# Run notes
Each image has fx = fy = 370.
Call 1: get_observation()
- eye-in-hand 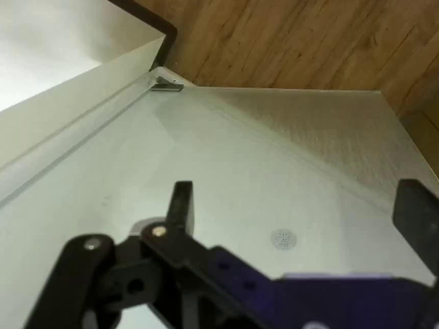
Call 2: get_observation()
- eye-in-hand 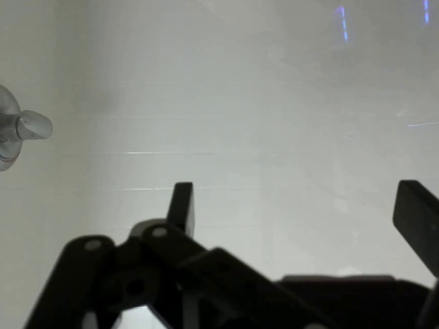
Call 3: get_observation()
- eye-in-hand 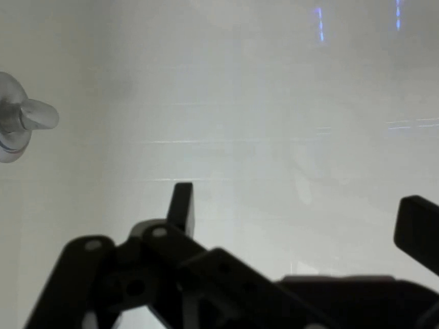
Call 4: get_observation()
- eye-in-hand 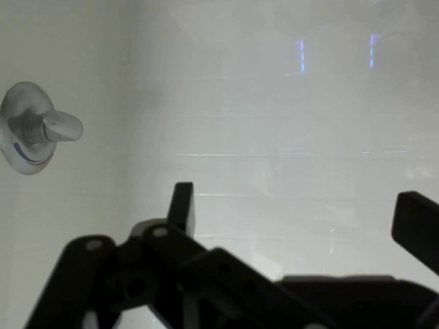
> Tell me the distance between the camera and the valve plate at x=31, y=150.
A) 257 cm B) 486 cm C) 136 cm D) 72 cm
D
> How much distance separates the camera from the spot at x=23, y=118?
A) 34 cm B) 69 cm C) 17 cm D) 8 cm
B
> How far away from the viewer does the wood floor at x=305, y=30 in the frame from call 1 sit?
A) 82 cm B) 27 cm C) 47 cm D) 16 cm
A
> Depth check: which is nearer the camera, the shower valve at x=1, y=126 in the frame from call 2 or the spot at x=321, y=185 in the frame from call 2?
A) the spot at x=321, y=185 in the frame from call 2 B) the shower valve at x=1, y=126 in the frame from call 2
B
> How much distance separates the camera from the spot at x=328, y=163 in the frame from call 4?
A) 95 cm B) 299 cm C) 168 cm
A
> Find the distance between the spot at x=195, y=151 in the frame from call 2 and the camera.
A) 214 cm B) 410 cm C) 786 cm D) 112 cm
D
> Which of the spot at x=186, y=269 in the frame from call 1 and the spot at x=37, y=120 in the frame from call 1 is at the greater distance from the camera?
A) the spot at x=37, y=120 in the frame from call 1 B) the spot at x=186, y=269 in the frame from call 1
A
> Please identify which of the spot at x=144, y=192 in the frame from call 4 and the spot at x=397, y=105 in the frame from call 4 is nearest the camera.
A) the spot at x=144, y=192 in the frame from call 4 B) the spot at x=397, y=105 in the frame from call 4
B
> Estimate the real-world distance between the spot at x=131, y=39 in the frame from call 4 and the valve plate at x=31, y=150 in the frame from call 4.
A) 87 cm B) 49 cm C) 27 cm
B
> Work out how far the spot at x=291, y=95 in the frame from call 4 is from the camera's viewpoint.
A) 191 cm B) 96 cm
B
